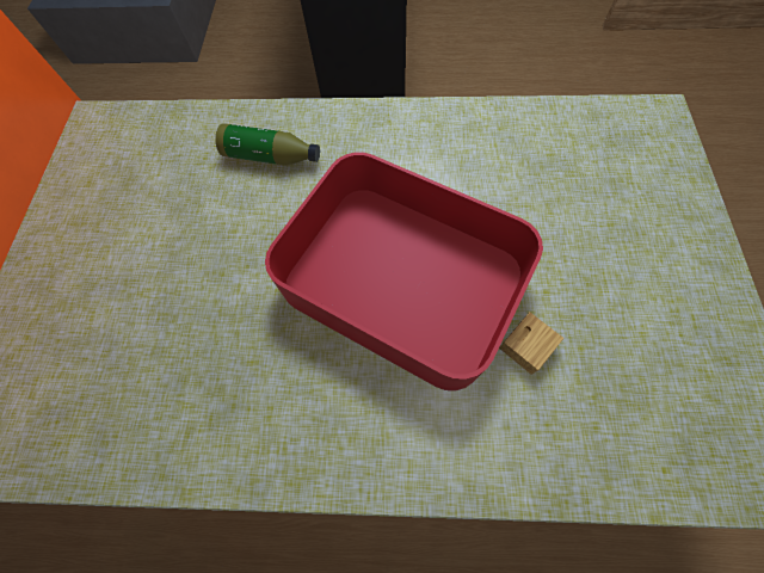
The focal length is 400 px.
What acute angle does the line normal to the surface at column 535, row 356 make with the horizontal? About 89 deg.
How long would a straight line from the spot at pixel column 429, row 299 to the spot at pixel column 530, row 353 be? About 16.7 centimeters.
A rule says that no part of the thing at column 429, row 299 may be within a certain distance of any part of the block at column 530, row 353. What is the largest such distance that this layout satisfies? About 0.9 centimeters.
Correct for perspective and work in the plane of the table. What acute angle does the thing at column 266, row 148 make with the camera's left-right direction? About 12 deg.
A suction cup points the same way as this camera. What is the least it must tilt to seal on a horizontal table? About 23 deg.
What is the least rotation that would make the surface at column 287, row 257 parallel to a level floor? About 90 deg.
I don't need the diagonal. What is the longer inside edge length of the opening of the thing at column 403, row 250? About 33.0 centimeters.
